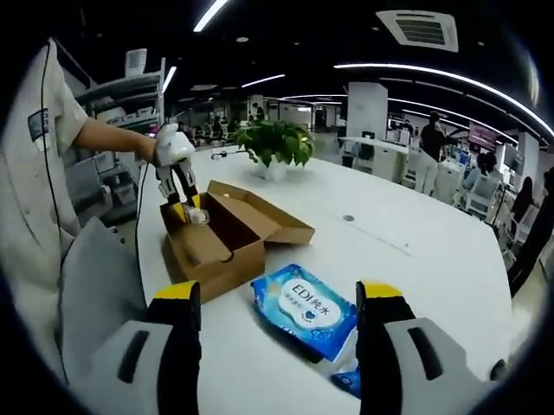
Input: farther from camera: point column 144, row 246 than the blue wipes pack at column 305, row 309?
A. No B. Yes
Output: B
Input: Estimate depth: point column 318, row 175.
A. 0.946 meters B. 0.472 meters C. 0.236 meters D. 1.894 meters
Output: A
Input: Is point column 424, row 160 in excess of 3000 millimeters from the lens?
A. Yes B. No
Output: B
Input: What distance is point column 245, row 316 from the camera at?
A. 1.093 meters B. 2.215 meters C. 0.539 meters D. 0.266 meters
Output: D
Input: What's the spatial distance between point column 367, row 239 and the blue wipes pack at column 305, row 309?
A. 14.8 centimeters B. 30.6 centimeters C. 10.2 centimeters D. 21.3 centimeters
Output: B
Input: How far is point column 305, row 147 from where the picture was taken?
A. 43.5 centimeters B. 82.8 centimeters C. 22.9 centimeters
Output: B
